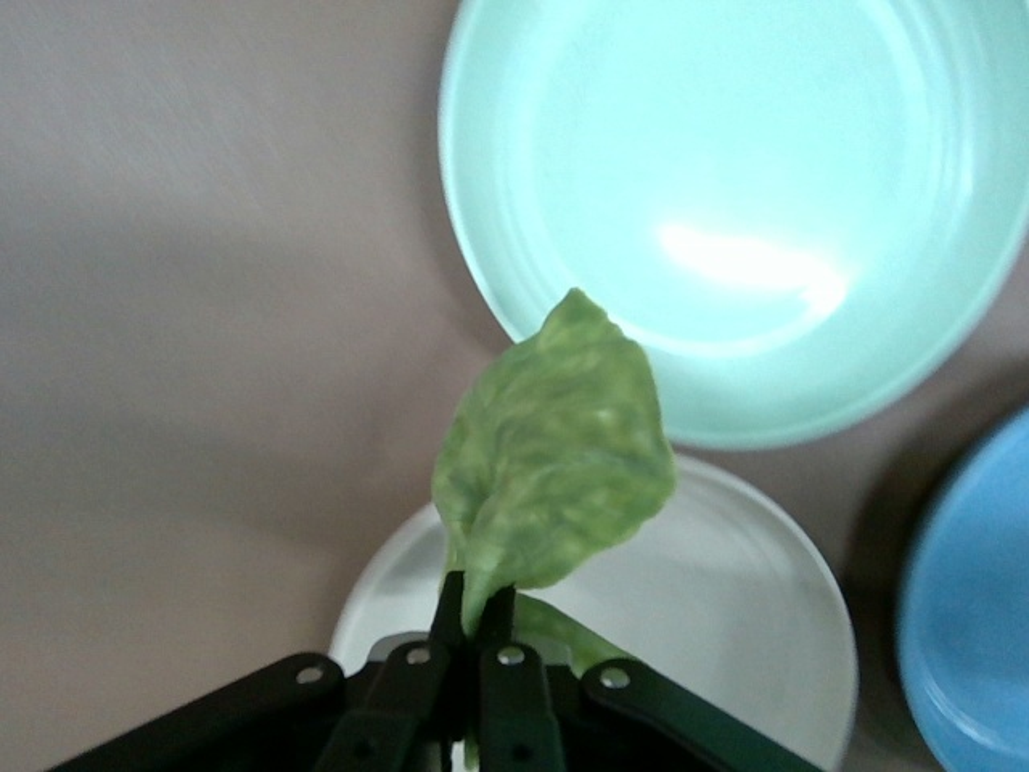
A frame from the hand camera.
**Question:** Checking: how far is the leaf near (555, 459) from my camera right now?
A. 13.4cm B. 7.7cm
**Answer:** A

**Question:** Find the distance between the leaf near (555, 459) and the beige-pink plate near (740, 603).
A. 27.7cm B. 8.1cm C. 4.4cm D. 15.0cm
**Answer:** D

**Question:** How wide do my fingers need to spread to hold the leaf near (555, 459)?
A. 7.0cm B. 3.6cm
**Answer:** A

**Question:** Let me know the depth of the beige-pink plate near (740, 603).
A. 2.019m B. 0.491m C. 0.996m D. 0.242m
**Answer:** D

